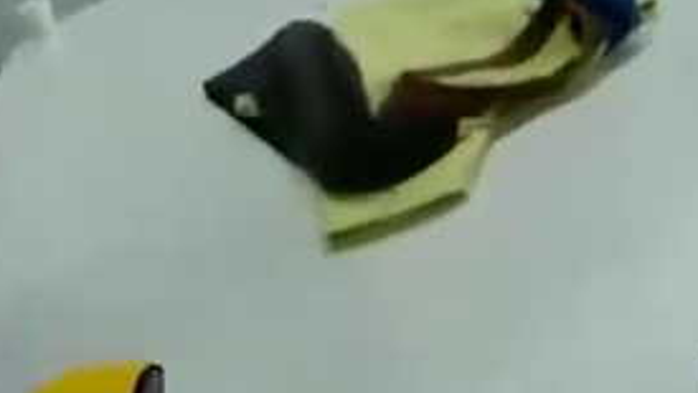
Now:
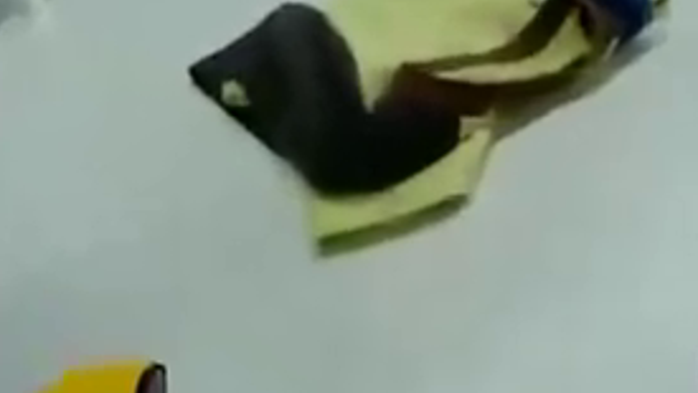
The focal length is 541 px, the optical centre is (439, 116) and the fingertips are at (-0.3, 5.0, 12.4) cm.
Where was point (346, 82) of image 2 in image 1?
[352, 91]
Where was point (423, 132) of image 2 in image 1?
[423, 134]
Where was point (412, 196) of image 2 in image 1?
[412, 194]
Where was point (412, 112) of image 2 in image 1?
[413, 118]
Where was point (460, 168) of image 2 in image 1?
[458, 167]
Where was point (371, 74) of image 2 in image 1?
[375, 83]
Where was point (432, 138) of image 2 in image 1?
[432, 139]
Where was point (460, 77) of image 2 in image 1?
[460, 82]
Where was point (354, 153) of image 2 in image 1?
[357, 156]
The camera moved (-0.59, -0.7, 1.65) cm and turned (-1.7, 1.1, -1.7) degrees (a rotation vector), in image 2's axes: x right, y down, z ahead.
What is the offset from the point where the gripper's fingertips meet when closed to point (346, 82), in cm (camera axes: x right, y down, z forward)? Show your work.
Match in image 1: (352, 91)
Lens distortion: small
Without the rotation = (352, 91) rotated by (1.7, -1.1, 1.7) degrees = (342, 72)
Disparity in y = 72 - 82 = -10 px
Pixels from centre = 72 - 116 = -44 px
Depth = (focal length × move down - pixels from centre × move ahead) / disparity = (541 × (-0.7) - (-44) × 1.65) / (-10) = (-378.7 - (-72.6)) / (-10) = -306.1 / (-10) = 30.6 cm
Right of the camera = (x - centre x) × depth / focal length = (346 - 439) × 30.6 / 541 = -5.3 cm
Down from the camera = (y - centre y) × depth / focal length = (82 - 116) × 30.6 / 541 = -1.9 cm
From the fingertips = (right, down, depth) - fingertips = (-5.3, -1.9, 30.6) - (-0.3, 5.0, 12.4) = (-5.0, -6.9, 18.2) cm
Between the fingers? no
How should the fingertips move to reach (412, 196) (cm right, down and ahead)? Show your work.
Match in image 1: (412, 194)
Lens distortion: small
Without the rotation = (412, 194) rotated by (1.7, -1.1, 1.7) degrees = (400, 177)
Disparity in y = 177 - 196 = -19 px
Pixels from centre = 177 - 116 = 61 px
Depth = (focal length × move down - pixels from centre × move ahead) / disparity = (541 × (-0.7) - 61 × 1.65) / (-19) = (-378.7 - 100.65) / (-19) = -479.35 / (-19) = 25.2 cm
Right of the camera = (x - centre x) × depth / focal length = (412 - 439) × 25.2 / 541 = -1.3 cm
Down from the camera = (y - centre y) × depth / focal length = (196 - 116) × 25.2 / 541 = 3.7 cm
From the fingertips = (right, down, depth) - fingertips = (-1.3, 3.7, 25.2) - (-0.3, 5.0, 12.4) = (-1.0, -1.3, 12.8) cm
Between the fingers? no
